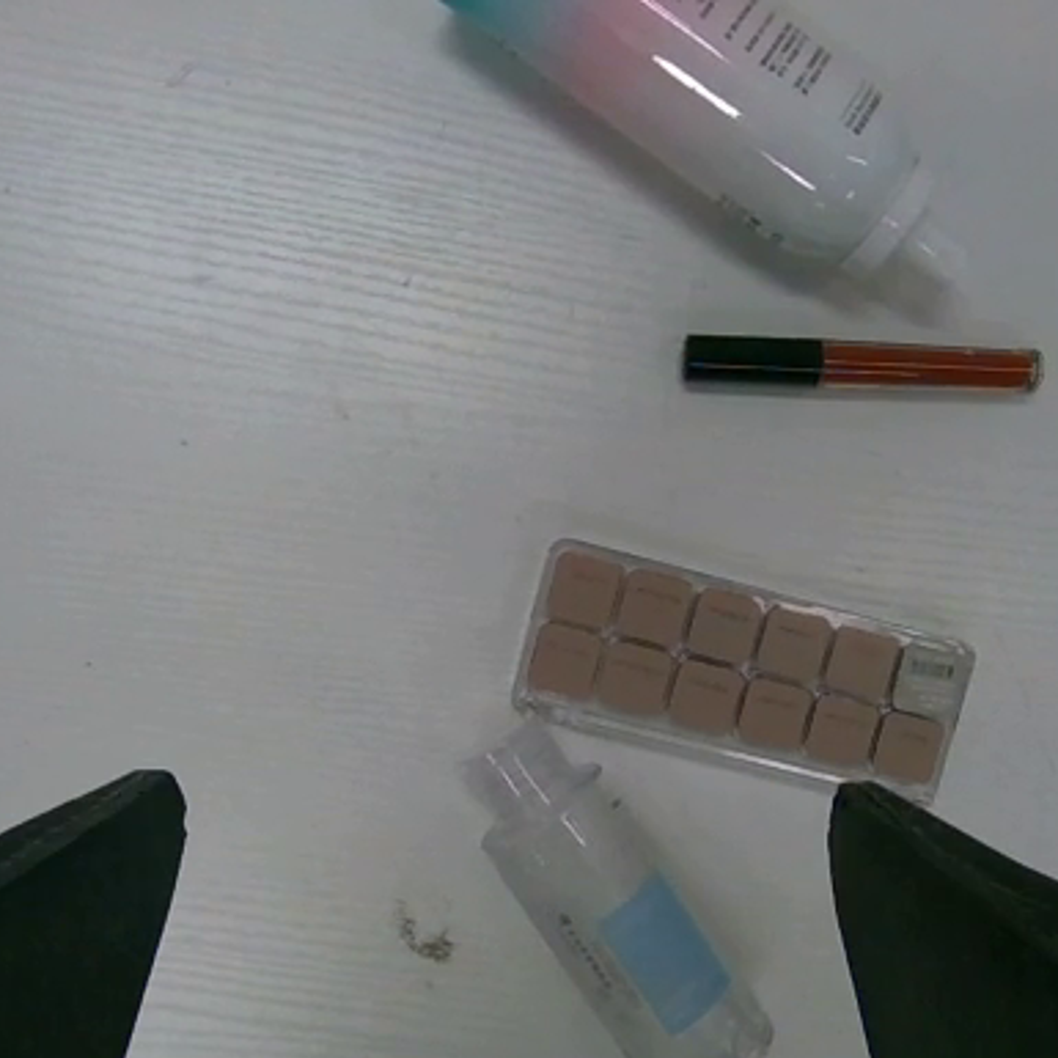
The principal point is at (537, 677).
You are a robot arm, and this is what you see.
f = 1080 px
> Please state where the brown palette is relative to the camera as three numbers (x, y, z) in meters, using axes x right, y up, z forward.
0.033, 0.007, 0.305
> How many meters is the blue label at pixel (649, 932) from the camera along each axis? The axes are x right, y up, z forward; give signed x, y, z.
0.029, -0.068, 0.285
